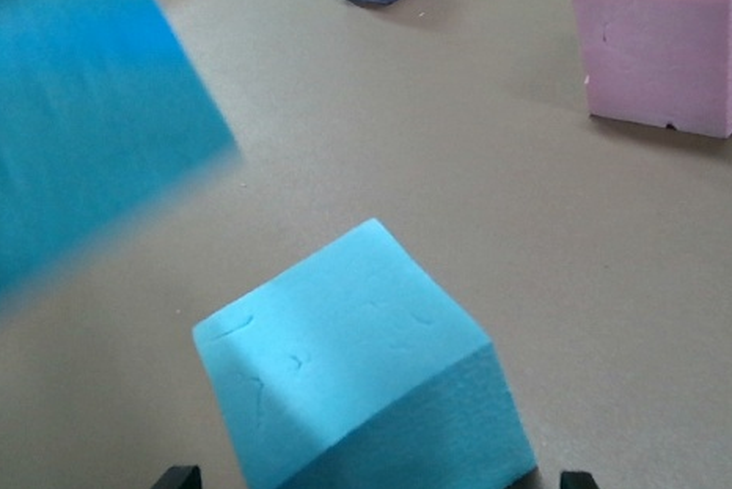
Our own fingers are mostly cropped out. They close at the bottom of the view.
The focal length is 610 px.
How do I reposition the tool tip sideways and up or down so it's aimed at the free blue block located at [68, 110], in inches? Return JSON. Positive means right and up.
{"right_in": -2.1, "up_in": 3.6}

